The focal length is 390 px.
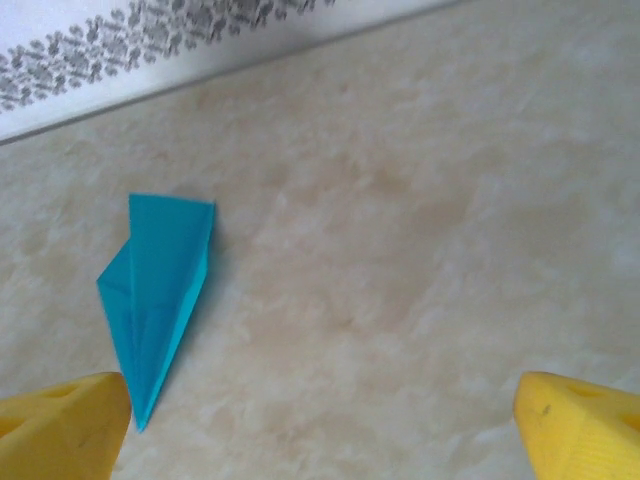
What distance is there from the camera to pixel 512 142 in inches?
12.95

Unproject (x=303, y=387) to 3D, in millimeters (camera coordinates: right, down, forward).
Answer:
(-12, 104, 286)

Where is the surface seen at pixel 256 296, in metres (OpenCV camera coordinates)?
(-0.054, 0.044, 0.334)

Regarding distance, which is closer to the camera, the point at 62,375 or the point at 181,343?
the point at 181,343

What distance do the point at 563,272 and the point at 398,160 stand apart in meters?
0.16

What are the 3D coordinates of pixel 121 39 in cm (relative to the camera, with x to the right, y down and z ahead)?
(-24.0, -24.7, 47.0)

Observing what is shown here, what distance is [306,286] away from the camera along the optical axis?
324 millimetres

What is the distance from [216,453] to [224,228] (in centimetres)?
19.4

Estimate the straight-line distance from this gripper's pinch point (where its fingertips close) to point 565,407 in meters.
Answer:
0.05

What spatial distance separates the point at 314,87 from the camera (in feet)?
1.43

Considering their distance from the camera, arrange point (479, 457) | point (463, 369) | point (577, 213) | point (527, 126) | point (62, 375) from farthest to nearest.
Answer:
point (62, 375), point (527, 126), point (577, 213), point (463, 369), point (479, 457)

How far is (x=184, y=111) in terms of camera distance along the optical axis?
1.609 ft

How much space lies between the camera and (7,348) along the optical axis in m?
0.39

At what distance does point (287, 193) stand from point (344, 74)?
16.0cm

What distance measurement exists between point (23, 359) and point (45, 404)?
0.40m

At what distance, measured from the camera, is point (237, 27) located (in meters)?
0.46

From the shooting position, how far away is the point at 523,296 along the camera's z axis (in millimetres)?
270

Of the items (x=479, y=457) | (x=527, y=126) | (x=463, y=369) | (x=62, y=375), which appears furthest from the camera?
(x=62, y=375)

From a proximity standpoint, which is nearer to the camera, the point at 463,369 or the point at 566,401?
the point at 566,401

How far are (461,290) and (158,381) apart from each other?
24.8 cm

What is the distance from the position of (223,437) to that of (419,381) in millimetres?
148

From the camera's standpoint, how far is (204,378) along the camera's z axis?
31.3 cm

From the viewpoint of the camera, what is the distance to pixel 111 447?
0.09 metres

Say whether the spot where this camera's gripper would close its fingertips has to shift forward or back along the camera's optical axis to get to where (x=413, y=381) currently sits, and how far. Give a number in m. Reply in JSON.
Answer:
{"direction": "forward", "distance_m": 0.172}

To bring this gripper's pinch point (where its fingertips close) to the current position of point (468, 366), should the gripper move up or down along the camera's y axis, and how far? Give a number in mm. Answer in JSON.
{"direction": "down", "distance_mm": 46}

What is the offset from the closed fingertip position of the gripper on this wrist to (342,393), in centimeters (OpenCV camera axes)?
(1.5, 6.9, 18.2)

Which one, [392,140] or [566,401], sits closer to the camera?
[566,401]
